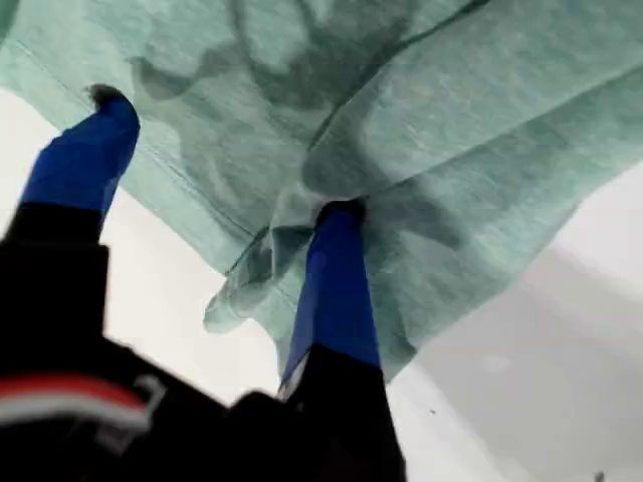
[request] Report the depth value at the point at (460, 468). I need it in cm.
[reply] 19.1
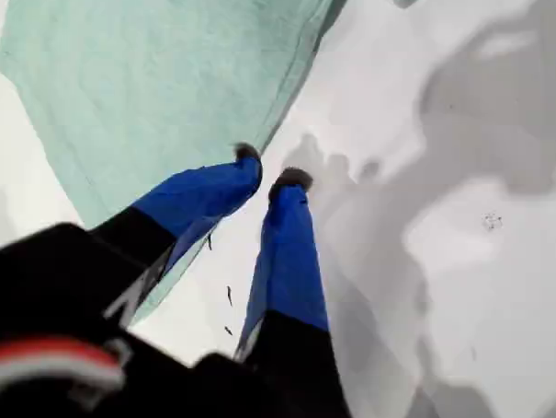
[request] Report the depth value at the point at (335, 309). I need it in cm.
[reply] 19.3
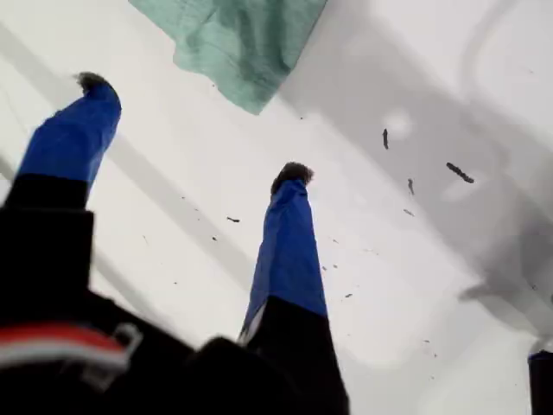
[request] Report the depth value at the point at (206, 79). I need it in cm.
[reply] 24.7
